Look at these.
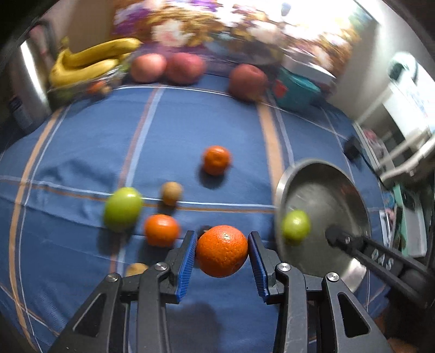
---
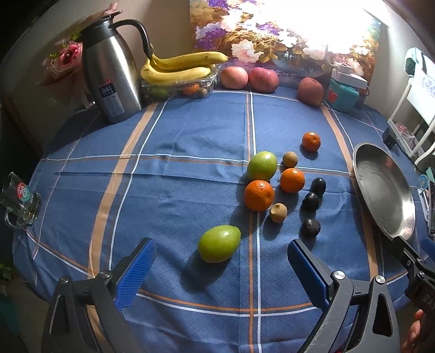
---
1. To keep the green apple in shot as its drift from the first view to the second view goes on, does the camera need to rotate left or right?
Right.
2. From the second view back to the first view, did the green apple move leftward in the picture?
Yes.
